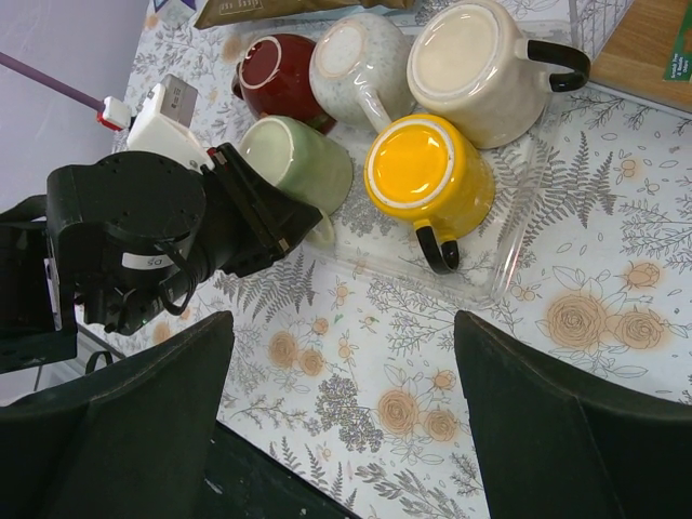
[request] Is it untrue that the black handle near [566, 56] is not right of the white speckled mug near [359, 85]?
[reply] yes
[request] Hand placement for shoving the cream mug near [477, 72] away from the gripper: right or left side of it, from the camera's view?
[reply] left
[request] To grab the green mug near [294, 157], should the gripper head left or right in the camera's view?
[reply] left
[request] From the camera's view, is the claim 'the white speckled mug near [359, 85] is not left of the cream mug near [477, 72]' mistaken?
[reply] yes
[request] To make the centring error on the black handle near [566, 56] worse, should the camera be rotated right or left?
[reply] left
